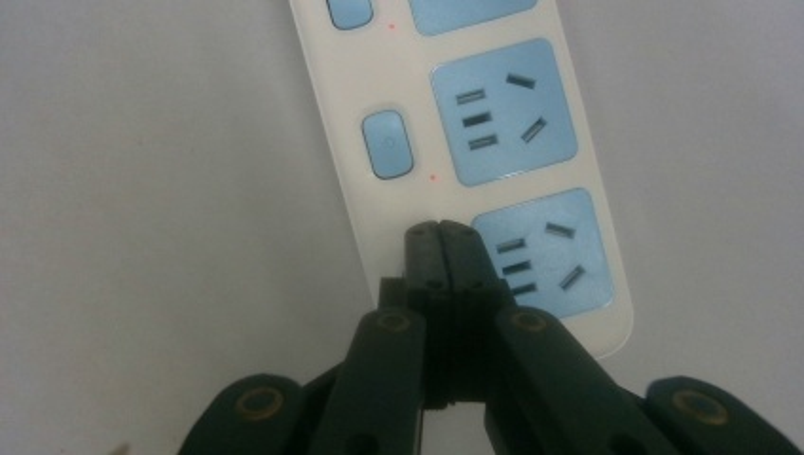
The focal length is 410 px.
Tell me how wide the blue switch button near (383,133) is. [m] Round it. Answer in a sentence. The physical width of the blue switch button near (383,133) comes out to 0.01 m.
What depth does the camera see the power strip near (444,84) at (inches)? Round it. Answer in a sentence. The z-distance from the camera to the power strip near (444,84) is 4 in.
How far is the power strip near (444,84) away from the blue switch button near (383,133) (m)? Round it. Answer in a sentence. Going straight from the power strip near (444,84) to the blue switch button near (383,133) covers 0.02 m.
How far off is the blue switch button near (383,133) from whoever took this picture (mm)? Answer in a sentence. The estimated depth of the blue switch button near (383,133) from the camera is 112 mm.
